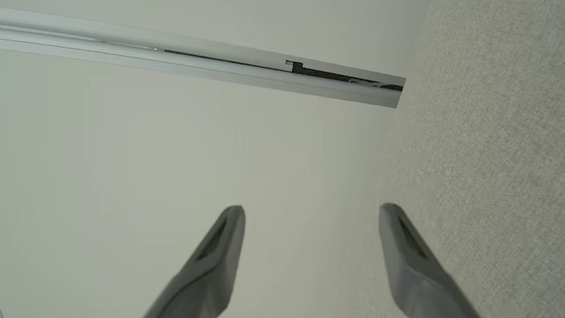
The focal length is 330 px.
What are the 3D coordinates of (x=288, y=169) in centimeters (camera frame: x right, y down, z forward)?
(1.3, 2.4, 78.6)

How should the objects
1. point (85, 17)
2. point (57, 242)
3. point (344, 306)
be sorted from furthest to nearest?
1. point (57, 242)
2. point (85, 17)
3. point (344, 306)

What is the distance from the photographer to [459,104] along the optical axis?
0.831 feet

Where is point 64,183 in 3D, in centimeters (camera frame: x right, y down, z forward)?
(-51.1, 5.9, 81.3)

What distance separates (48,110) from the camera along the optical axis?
0.73 m

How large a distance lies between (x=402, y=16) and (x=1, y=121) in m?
0.86

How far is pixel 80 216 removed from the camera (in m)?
0.85

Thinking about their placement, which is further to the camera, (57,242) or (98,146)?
(57,242)

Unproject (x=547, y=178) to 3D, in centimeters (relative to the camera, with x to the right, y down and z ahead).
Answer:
(13.3, 1.0, 15.7)

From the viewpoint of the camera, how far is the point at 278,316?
3.336 feet

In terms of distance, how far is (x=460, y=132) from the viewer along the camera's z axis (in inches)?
9.66

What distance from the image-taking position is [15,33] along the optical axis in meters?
0.64

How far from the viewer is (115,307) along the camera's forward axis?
3.270ft

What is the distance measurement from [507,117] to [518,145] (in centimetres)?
2.3

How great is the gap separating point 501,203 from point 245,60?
23.03 inches

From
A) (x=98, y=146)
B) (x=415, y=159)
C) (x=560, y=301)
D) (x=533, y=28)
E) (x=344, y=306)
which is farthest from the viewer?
(x=98, y=146)

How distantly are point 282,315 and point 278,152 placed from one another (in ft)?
1.79

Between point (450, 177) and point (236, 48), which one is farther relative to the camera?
point (236, 48)

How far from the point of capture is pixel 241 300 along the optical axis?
3.215 feet

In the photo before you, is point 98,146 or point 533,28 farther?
point 98,146

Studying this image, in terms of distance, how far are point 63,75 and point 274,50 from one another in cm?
43.1

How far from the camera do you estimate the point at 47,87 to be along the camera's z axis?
70.7 centimetres

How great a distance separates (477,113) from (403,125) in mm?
148
